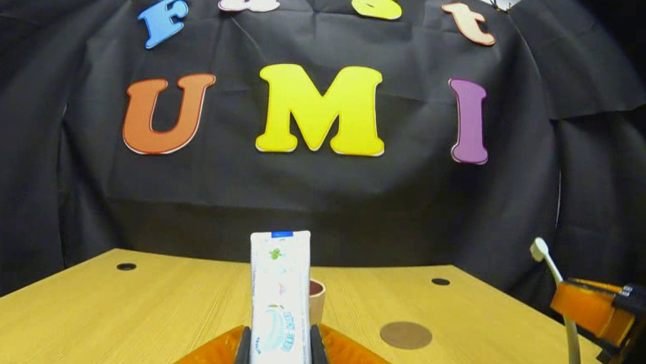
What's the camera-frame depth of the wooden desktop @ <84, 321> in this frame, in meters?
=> 0.234 meters
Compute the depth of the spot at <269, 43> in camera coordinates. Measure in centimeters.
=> 71.9 centimeters
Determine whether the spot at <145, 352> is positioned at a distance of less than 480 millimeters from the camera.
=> yes
